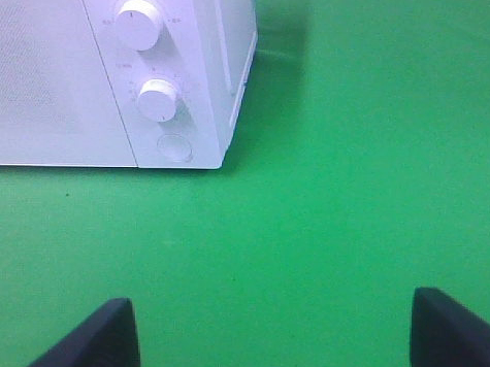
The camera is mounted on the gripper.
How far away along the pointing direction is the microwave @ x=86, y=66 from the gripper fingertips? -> Approx. 0.382 m.
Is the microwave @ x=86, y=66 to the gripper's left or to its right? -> Left.
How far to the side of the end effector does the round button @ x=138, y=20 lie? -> 0.093 m left.
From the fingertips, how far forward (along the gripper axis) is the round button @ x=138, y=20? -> Approx. 0.336 m.
